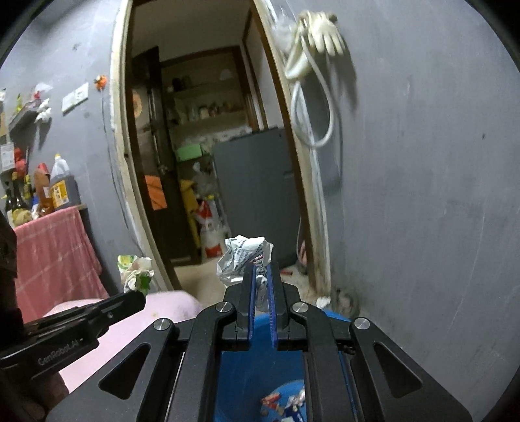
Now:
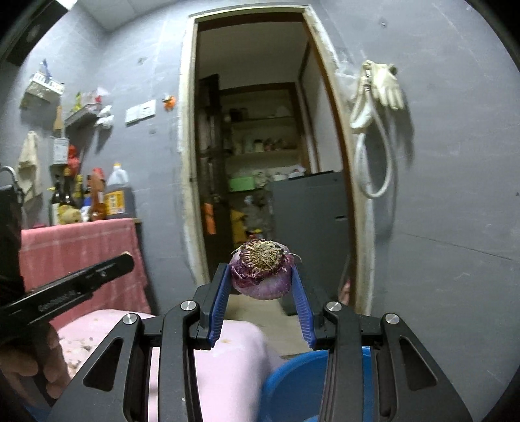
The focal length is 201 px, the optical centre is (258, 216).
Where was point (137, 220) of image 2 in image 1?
[82, 207]
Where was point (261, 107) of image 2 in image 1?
[204, 73]
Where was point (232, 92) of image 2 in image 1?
[173, 62]
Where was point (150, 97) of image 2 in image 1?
[84, 81]
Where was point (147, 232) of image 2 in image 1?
[93, 216]
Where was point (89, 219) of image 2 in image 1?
[39, 217]
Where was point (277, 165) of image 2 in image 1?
[224, 128]
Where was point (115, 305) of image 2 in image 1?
[74, 296]
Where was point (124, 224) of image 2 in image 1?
[69, 213]
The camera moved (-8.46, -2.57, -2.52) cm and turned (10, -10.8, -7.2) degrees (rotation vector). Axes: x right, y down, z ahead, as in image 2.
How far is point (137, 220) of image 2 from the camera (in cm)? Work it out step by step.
Match in image 1: (82, 207)
Lens distortion: too large to triangulate
Estimated depth ≈ 72.6 cm
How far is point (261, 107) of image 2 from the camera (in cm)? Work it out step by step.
Match in image 1: (204, 73)
Lens distortion: too large to triangulate
Estimated depth ≈ 198.4 cm
